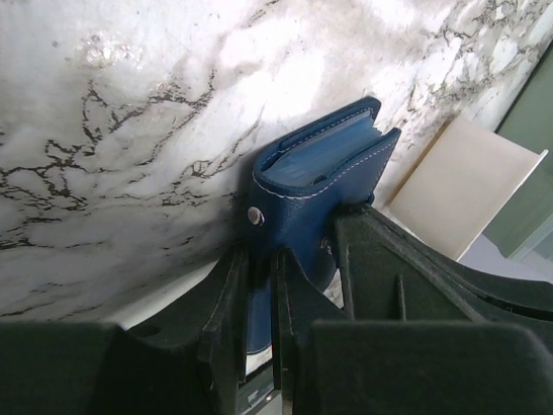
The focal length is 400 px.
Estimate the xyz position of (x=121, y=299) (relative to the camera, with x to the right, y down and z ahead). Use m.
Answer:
(-0.047, 0.028, 0.122)

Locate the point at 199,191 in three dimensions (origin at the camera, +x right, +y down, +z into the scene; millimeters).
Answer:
(-22, -5, 116)

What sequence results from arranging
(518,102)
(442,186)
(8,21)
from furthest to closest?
(518,102) > (442,186) > (8,21)

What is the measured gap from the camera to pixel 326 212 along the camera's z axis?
0.148m

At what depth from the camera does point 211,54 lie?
0.286ft

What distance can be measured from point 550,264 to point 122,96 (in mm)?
640

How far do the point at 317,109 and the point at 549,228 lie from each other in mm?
484

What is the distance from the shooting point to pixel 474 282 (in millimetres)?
176

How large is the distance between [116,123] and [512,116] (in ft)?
1.631

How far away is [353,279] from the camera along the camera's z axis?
16.0cm

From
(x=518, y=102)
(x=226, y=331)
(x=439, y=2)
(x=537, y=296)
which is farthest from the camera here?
(x=518, y=102)

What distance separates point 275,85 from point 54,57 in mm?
60

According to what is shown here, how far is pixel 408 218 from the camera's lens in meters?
0.283

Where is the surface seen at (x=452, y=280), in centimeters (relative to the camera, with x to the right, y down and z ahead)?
(7.4, 3.1, 16.4)

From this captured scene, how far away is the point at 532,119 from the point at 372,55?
0.395 meters

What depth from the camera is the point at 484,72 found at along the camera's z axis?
0.887 feet

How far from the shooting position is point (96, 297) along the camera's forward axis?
0.368 ft

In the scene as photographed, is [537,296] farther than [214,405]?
Yes

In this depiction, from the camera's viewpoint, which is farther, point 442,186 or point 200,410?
point 442,186

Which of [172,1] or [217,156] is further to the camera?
[217,156]

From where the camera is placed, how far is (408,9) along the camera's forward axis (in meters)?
0.139

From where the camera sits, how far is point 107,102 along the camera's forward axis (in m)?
0.076

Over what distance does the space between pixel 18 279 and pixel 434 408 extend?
0.090m
